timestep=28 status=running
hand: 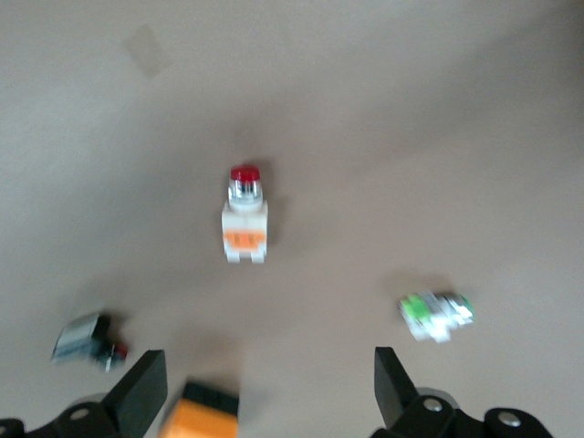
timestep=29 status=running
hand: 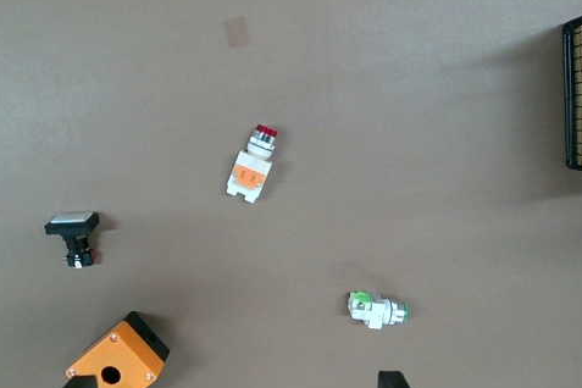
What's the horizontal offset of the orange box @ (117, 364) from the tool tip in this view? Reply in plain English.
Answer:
Measured left/right from the fingertips, the orange box @ (117, 364) sits 156 mm left.
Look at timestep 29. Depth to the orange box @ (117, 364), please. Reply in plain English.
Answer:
Looking through the camera, the orange box @ (117, 364) is about 510 mm away.
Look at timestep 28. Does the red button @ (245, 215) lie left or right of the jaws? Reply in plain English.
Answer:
To reach the red button @ (245, 215), the hand has to go left.
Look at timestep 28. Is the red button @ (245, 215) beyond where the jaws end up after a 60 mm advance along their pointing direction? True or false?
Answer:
True
